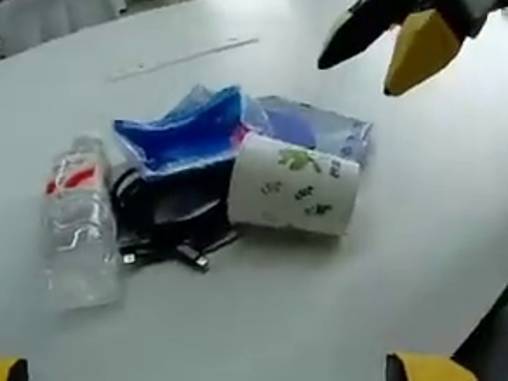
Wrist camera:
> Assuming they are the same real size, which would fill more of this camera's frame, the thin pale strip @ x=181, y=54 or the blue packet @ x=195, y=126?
The blue packet.
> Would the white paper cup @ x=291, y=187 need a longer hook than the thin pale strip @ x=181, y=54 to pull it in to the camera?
No.
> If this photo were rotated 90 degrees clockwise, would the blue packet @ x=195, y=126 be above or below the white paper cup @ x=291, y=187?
Above.
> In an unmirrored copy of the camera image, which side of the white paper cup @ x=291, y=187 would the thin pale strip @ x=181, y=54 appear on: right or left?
Left.
